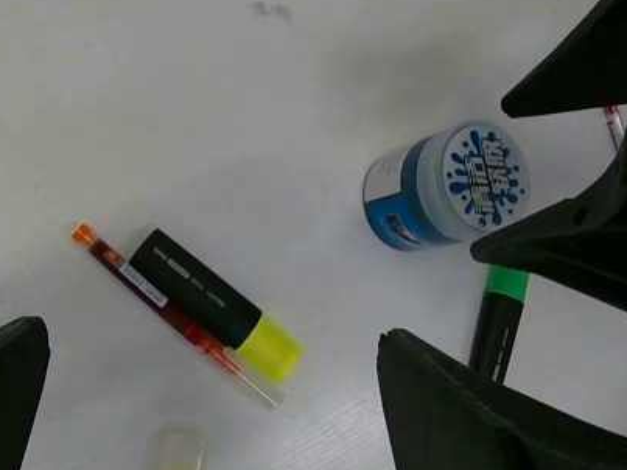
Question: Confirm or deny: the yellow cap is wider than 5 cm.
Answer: nope

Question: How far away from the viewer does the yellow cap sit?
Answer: 32.7 cm

